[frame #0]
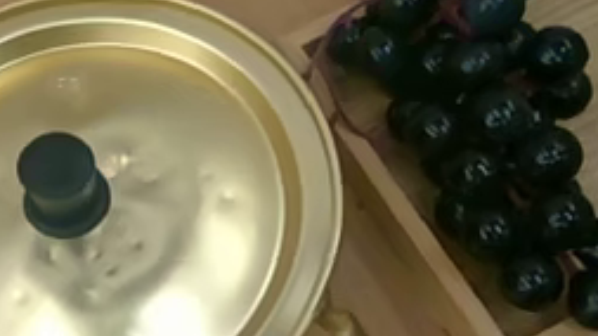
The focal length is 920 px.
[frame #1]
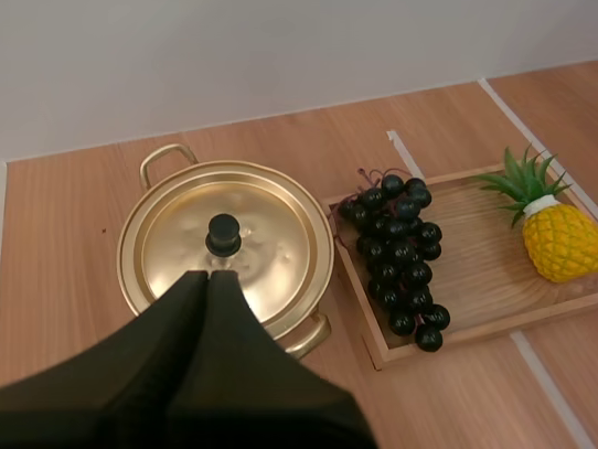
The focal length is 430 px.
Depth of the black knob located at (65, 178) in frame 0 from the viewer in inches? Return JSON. {"result_in": 10.6}
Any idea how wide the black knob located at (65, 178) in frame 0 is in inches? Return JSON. {"result_in": 1.0}
